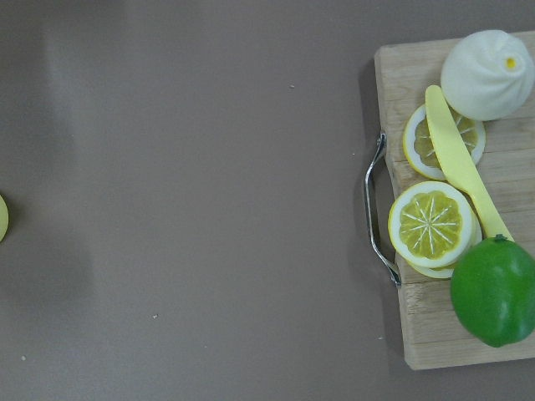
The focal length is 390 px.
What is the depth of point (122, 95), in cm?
29.7
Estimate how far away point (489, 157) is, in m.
0.280
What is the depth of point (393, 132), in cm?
27.9
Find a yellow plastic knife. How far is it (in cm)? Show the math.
Pixel: (457, 166)
Edge pixels: (445, 175), (472, 162)
Apparent size = √((472 - 445)² + (175 - 162)²) = 30 px
True size ≈ 2.2 cm
Depth = focal length · true size / apparent size = 390 · 2.2 / 30 = 28.6 cm
